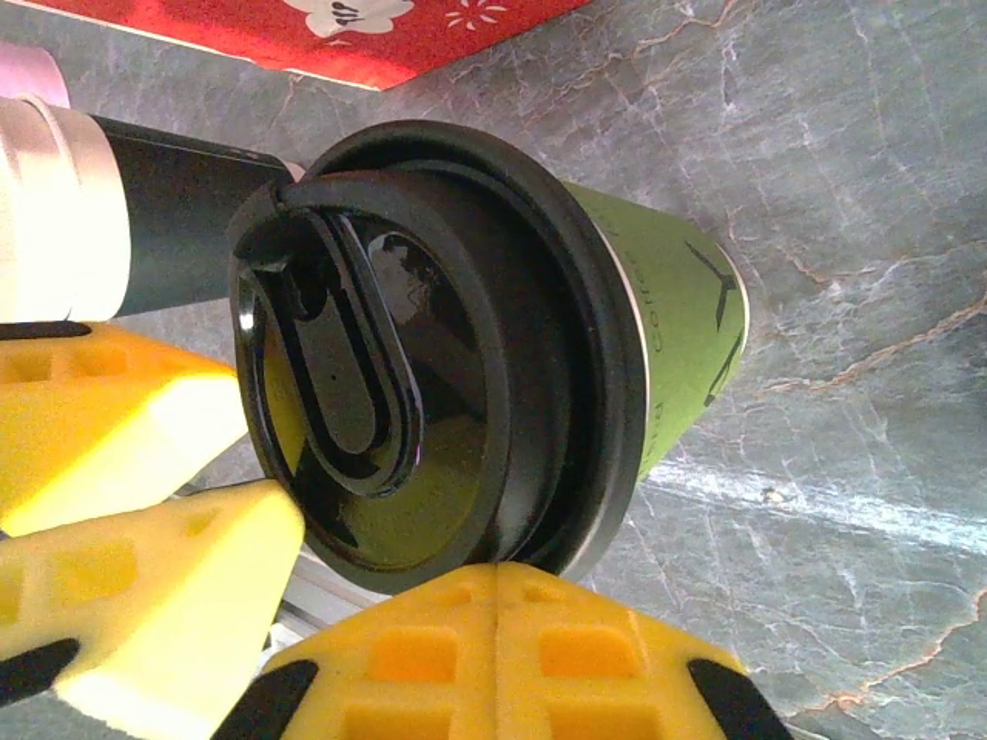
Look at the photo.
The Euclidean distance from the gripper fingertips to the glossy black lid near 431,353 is 4 centimeters.
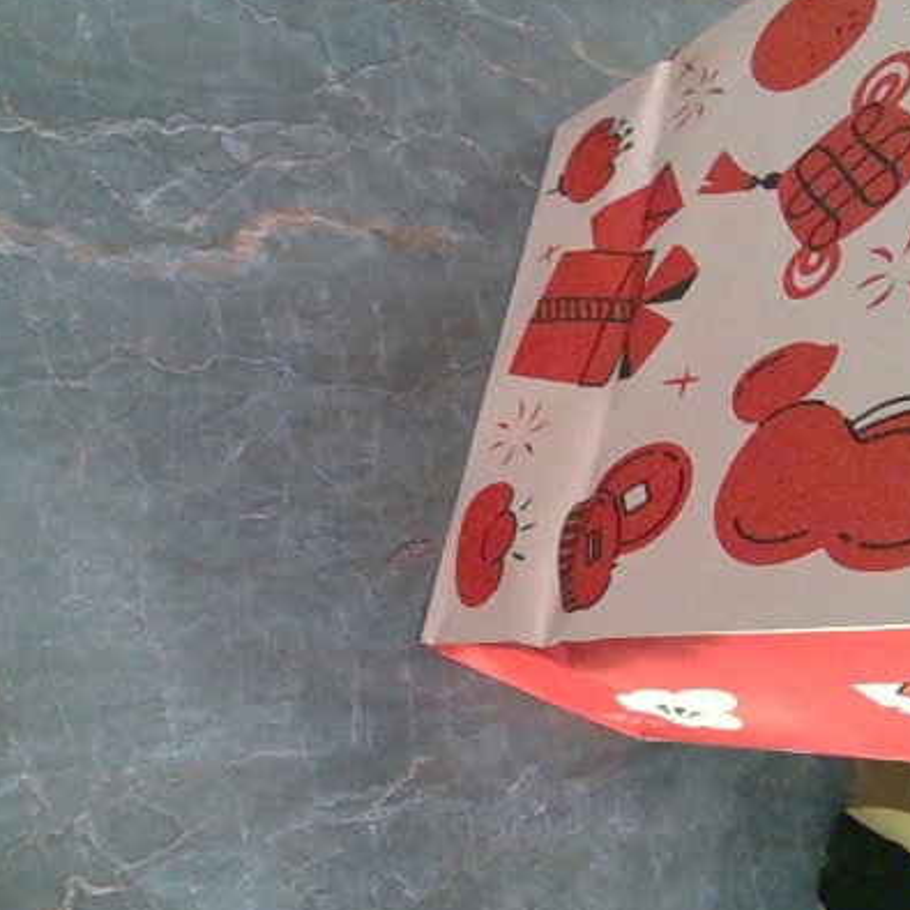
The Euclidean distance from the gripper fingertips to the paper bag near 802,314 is 18 centimeters.
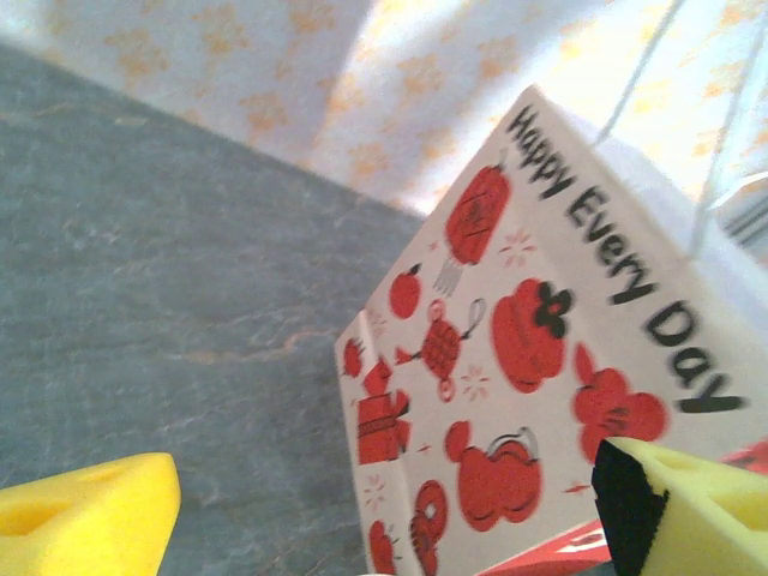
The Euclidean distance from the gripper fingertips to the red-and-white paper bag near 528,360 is 16 centimeters.
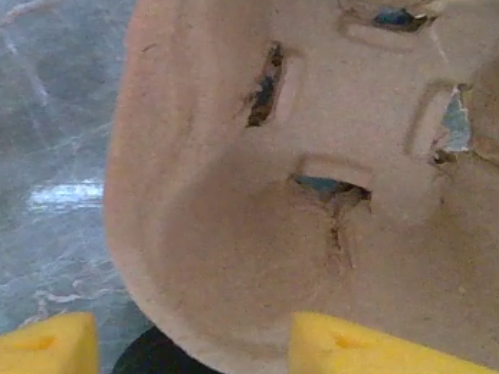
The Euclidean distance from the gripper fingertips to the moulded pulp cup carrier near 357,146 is 7 centimeters.
